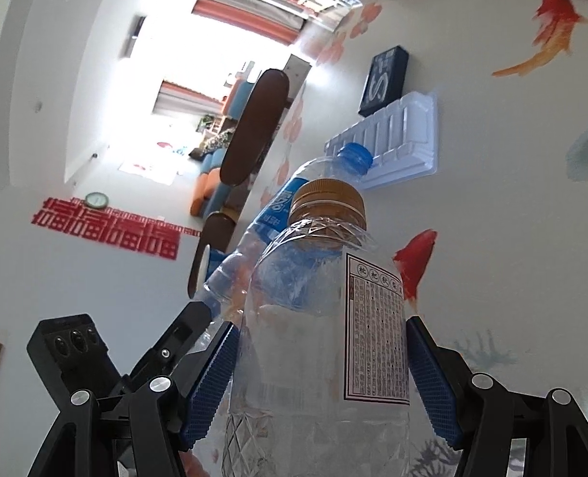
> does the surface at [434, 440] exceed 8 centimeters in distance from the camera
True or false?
true
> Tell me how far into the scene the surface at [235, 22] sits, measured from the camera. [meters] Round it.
About 4.48 meters from the camera.
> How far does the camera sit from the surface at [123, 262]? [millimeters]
Maybe 1386 millimeters.
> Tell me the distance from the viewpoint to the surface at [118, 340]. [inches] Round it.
I'd say 43 inches.
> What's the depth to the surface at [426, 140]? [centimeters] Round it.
22 centimeters from the camera.
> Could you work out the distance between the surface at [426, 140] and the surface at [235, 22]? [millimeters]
roughly 5990 millimeters
